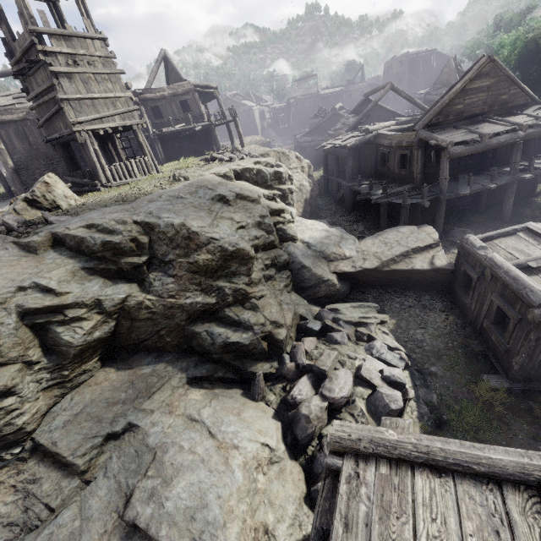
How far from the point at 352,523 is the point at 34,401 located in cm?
760

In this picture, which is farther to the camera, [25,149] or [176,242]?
[25,149]

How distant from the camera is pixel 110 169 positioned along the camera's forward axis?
14148 mm

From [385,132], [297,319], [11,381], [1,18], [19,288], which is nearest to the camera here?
[11,381]

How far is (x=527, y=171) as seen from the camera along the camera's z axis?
1612cm

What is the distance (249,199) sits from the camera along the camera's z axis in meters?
12.1

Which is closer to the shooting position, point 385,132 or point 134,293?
point 134,293

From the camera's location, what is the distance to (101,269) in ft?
26.3

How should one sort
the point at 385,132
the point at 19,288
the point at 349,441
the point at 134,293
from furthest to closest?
1. the point at 385,132
2. the point at 134,293
3. the point at 19,288
4. the point at 349,441

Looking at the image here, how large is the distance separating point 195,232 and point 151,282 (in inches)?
81.2

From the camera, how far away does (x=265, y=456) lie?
6.95m

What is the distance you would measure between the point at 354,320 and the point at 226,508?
7.30 meters

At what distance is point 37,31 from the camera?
1122 cm

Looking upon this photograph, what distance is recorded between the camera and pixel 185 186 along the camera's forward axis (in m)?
12.0

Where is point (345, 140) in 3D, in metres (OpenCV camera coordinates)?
(5.91, -10.25, 21.38)

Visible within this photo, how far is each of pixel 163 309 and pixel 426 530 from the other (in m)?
7.54

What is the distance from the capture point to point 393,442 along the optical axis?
11.5 ft

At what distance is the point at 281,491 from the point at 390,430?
13.9 ft

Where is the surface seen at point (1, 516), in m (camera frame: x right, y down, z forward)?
(-6.08, 5.55, 6.11)

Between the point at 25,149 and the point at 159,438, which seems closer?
the point at 159,438

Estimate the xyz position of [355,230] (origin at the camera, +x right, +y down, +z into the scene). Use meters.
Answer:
(6.01, -2.84, 19.12)

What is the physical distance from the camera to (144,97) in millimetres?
21406

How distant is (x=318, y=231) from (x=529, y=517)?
14029 millimetres
